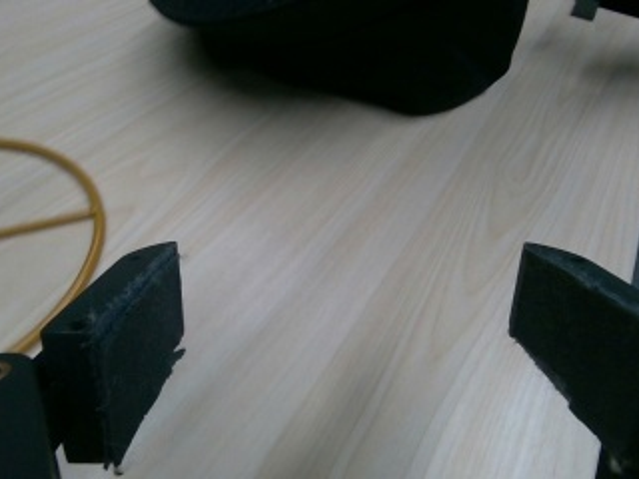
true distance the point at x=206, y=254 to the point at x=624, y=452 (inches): 7
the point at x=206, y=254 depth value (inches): 8
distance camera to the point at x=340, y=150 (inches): 11
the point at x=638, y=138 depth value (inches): 12
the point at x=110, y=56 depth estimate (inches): 12
